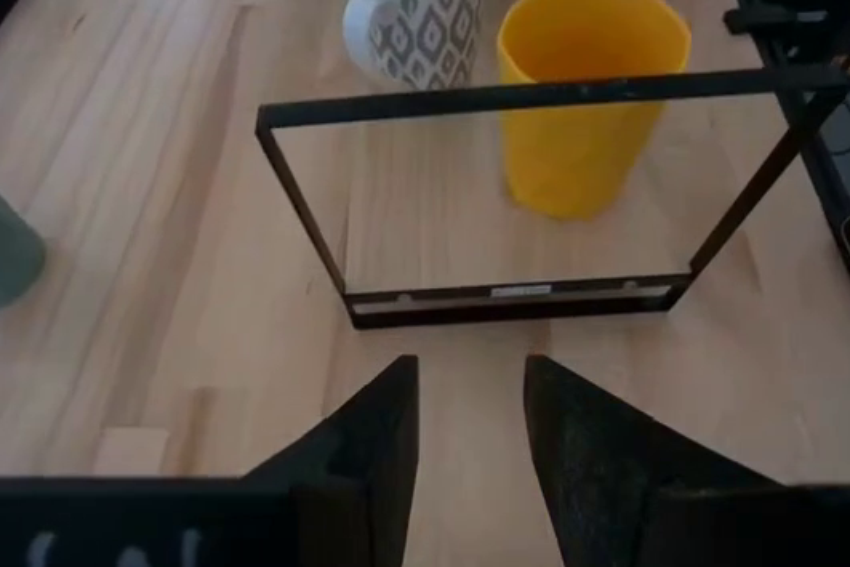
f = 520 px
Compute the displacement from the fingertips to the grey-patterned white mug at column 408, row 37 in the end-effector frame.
Left: 25 millimeters, up: 92 millimeters and forward: 236 millimeters
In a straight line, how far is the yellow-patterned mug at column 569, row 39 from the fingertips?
245 millimeters
